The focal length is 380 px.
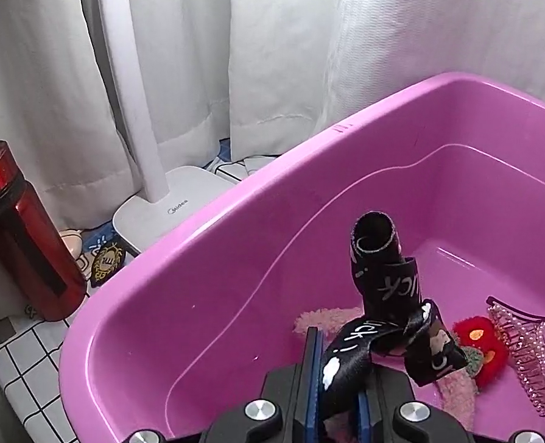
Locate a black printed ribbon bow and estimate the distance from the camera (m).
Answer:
[385, 306], 0.110 m

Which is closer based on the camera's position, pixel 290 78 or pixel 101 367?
pixel 101 367

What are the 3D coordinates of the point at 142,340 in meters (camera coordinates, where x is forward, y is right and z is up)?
(0.143, -0.056, -0.048)

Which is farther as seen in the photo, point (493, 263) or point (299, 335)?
point (493, 263)

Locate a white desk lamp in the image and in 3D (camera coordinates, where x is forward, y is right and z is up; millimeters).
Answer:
(141, 142), at (376, -141, 84)

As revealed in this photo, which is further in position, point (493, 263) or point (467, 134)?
point (493, 263)

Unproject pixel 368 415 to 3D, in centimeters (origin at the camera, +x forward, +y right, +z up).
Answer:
(7.5, 2.1, -4.4)

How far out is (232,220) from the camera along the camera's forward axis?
16.3cm

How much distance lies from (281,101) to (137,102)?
0.172m

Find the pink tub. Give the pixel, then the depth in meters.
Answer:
(190,258), 0.152 meters

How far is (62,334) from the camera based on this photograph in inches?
12.94

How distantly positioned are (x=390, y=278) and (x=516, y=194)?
0.251m

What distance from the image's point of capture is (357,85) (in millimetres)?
261

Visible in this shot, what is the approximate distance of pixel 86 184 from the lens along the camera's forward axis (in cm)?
39.4

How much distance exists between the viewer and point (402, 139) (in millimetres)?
245

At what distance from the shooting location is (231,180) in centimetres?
45.9

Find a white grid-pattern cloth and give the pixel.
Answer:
[25,373]

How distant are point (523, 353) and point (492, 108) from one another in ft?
0.693

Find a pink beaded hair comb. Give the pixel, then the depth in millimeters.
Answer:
[528,349], 250 millimeters

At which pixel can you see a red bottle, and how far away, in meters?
(16, 233), 0.270 meters

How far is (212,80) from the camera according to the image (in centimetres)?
46.6

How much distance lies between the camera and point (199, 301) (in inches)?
6.51

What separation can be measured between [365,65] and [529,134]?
0.482 feet
